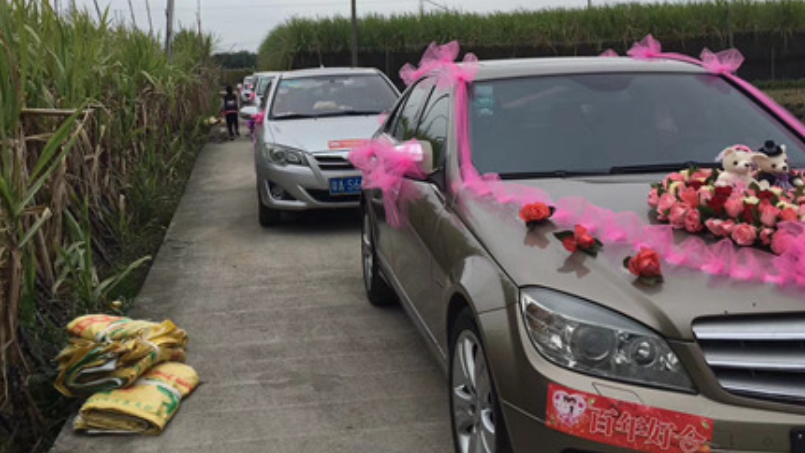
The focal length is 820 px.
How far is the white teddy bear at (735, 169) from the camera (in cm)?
268.6
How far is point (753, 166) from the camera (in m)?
2.68
